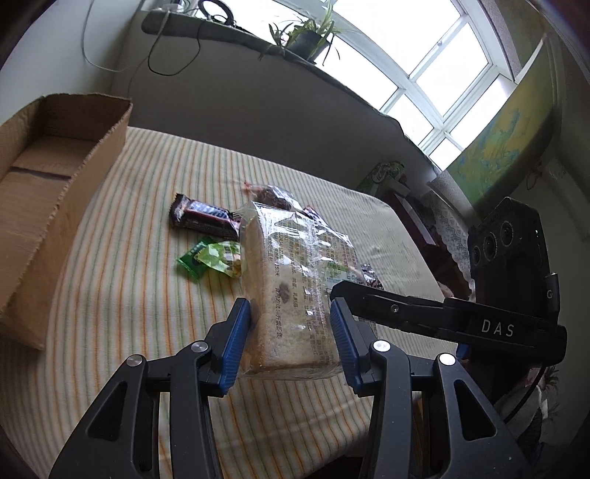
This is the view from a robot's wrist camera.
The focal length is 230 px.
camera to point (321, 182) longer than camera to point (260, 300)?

Yes

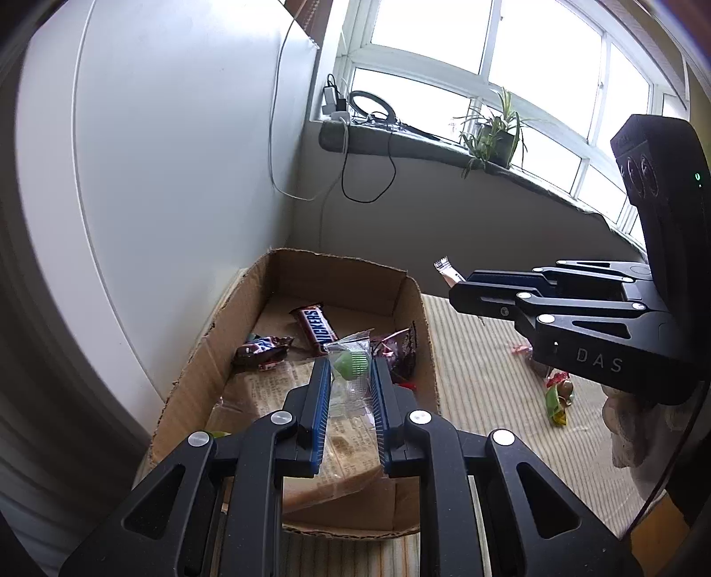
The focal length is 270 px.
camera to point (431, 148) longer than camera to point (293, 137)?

Yes

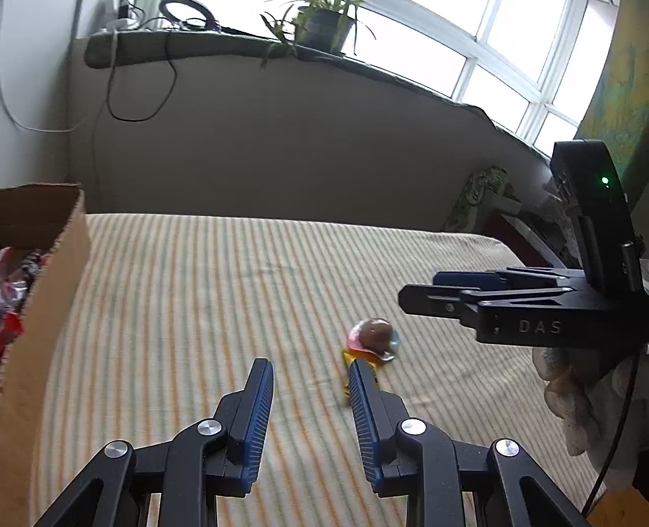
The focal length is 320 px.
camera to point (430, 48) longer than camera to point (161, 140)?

Yes

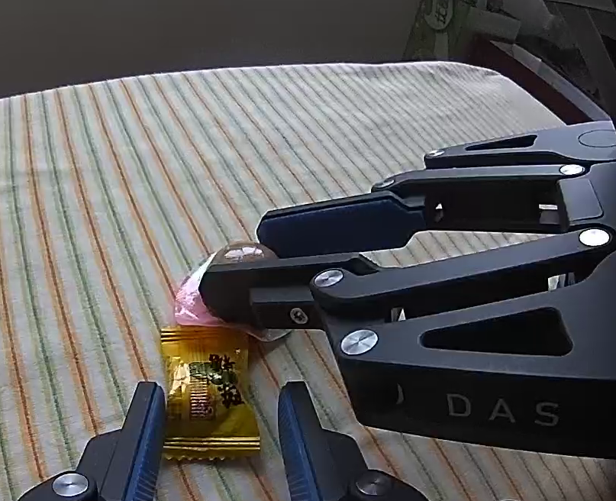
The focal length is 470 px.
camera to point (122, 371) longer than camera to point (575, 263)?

Yes

